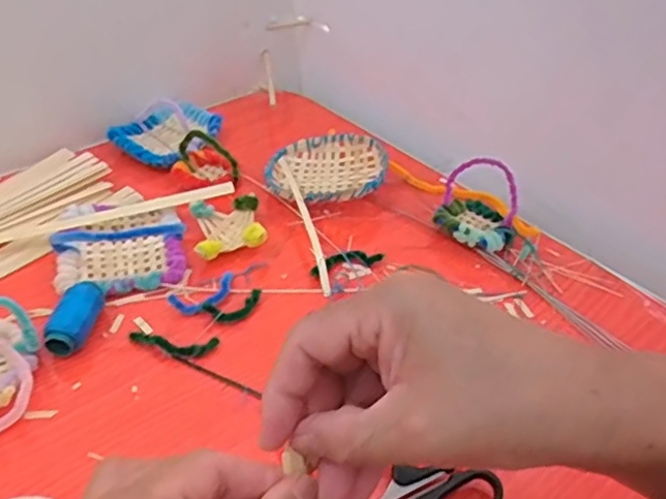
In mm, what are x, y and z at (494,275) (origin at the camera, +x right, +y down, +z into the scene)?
(128, 21, 509)

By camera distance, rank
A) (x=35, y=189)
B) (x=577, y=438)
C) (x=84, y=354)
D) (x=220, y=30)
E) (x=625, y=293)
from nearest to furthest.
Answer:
(x=577, y=438), (x=84, y=354), (x=625, y=293), (x=35, y=189), (x=220, y=30)

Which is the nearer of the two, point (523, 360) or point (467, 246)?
point (523, 360)

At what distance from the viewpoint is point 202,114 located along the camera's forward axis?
654mm

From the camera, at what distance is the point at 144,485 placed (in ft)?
0.693

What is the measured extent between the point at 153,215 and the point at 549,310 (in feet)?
1.071

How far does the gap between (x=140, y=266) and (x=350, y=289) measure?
0.162 meters

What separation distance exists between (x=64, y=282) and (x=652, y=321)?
43.7cm

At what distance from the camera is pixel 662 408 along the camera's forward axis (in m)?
0.216

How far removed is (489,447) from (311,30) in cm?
61.1

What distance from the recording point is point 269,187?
0.573 m

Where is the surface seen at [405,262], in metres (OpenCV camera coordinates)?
(0.058, 0.011, 0.514)

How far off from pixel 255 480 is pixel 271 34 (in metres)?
0.624

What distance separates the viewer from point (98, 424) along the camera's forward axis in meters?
0.391

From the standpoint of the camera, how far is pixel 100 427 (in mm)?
389

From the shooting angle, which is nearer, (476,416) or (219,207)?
(476,416)

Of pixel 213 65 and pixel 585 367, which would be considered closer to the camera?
pixel 585 367

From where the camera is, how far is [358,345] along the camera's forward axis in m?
0.237

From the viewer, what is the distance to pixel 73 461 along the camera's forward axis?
14.62 inches

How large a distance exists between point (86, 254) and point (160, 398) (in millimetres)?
155

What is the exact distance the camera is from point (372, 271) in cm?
50.7

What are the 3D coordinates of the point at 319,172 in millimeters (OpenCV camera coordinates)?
(-13, -73, 607)

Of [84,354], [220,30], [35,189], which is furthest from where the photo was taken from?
[220,30]
